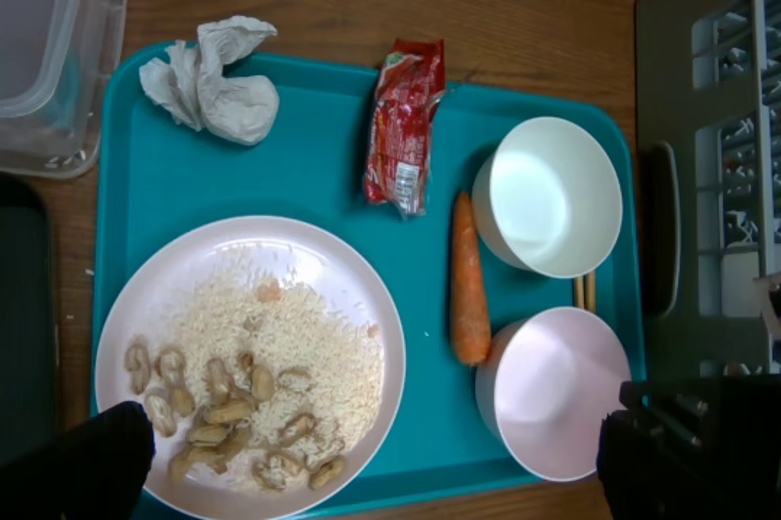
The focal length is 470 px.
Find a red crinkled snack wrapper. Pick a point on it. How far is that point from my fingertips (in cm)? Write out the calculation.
Where the fingertips would meet: pixel (371, 428), depth ≈ 9.5 cm
Red crinkled snack wrapper: pixel (412, 77), depth ≈ 33.8 cm
Ahead = object depth - fingertip depth = 33.8 - 9.5 = 24.3 cm
Right of the fingertips ≈ 2.7 cm
Down from the fingertips ≈ -16.7 cm
Total distance = √(ahead² + right² + down²) = √(24.3² + 2.7² + (-16.7)²) = 29.6 cm
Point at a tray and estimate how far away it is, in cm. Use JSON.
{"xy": [183, 180], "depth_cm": 30.4}
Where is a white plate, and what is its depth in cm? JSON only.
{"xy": [303, 248], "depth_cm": 31.1}
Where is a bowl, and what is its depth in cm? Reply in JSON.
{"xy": [546, 202], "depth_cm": 38.2}
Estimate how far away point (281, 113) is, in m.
0.329
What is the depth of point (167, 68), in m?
0.288
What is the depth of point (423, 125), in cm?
34.9
